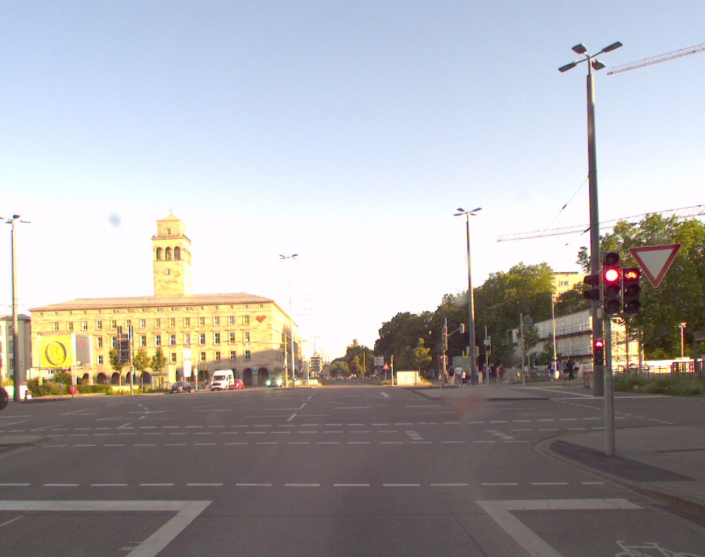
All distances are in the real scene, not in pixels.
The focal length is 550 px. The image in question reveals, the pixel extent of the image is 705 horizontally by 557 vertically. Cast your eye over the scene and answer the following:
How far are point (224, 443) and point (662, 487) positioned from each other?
855 centimetres

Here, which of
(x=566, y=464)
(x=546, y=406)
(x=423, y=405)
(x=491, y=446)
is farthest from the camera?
(x=423, y=405)

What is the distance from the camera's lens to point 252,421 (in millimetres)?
17352

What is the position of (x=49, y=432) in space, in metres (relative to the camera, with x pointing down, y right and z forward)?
(4.43, -8.91, 15.27)

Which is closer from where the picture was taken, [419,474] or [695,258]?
[419,474]

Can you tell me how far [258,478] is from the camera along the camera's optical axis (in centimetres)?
773

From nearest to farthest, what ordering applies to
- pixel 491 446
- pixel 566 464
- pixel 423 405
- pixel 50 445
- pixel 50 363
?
1. pixel 566 464
2. pixel 491 446
3. pixel 50 445
4. pixel 423 405
5. pixel 50 363

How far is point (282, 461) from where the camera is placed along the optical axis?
944 cm

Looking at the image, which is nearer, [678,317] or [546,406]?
[546,406]

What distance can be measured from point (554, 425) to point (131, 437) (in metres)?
11.2

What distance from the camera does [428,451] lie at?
10.5 metres

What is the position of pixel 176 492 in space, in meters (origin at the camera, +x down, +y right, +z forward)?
(2.78, -2.34, 6.82)

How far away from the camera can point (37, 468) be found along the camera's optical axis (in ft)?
28.6

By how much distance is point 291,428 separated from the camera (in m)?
15.0

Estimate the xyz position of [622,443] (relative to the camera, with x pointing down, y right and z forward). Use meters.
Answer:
(3.37, 5.54, 11.14)

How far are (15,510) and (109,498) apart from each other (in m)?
1.04

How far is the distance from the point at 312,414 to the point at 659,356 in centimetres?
7150

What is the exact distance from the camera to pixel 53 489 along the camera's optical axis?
710 centimetres

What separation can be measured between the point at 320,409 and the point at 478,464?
522 inches

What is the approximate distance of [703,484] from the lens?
6.99 meters

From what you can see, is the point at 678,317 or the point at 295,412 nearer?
the point at 295,412

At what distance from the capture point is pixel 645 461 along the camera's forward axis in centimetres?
895

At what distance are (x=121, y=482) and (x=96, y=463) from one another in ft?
6.87
